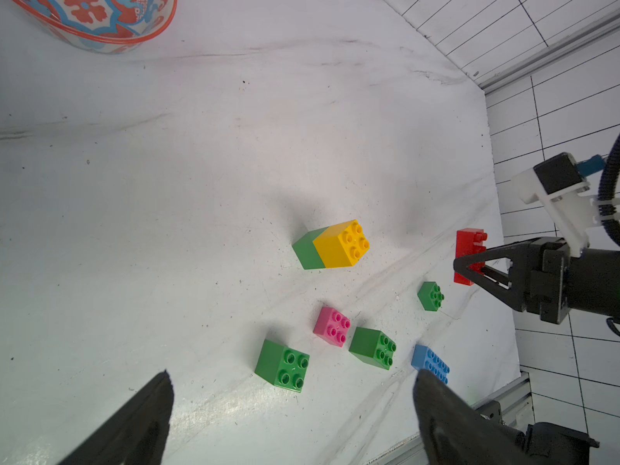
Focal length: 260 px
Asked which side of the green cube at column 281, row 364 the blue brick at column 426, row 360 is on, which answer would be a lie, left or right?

Left

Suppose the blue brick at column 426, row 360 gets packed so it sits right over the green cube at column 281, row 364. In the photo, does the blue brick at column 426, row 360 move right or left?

Left

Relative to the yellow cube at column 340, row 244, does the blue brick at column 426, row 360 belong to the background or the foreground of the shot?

The background

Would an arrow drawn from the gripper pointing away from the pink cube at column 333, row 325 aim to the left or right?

Left

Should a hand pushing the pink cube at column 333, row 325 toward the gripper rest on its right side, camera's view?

Yes

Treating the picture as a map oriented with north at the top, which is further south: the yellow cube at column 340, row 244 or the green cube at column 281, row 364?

The green cube

